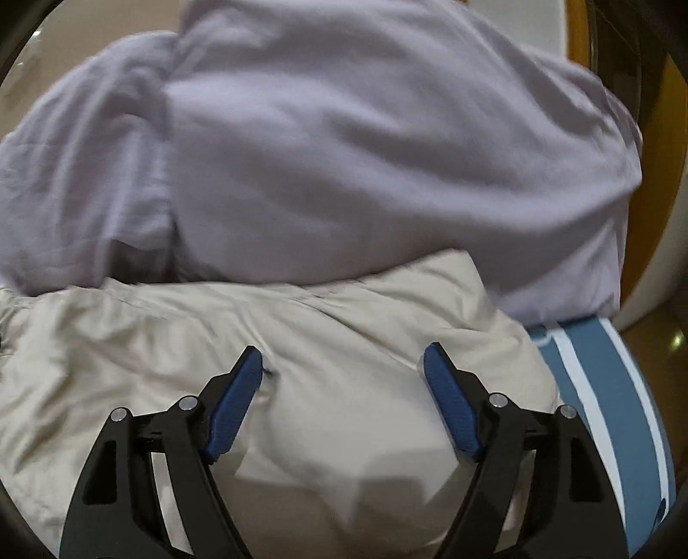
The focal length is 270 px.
Looking at this photo, is the spot at pixel x=370, y=309 or the spot at pixel x=204, y=403 farther from where the picture was taken? Answer in a sentence.
Answer:
The spot at pixel x=370, y=309 is the more distant one.
Give an estimate of the distance between the spot at pixel x=204, y=403 and the spot at pixel x=370, y=309. Tell me briefly.
Answer:
Best guess: 90 mm.
What distance is there between the spot at pixel x=278, y=203 and the spot at pixel x=555, y=316? Tell me briefly.
Answer:
270 mm
